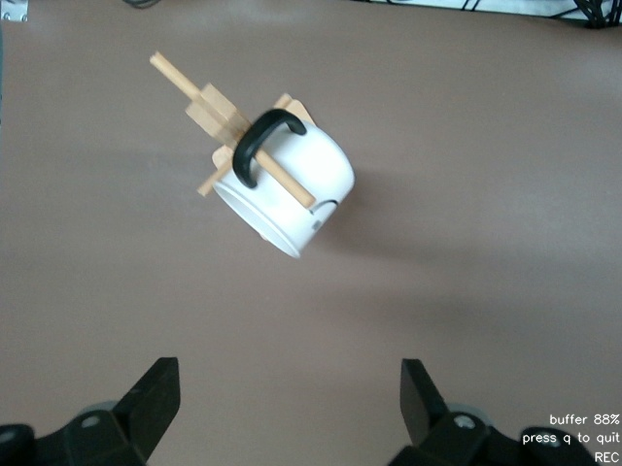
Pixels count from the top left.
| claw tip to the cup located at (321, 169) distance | 18cm |
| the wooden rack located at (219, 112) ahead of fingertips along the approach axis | 9cm |
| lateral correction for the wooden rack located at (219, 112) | left by 5cm |
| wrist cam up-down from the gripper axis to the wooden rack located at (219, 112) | up by 14cm |
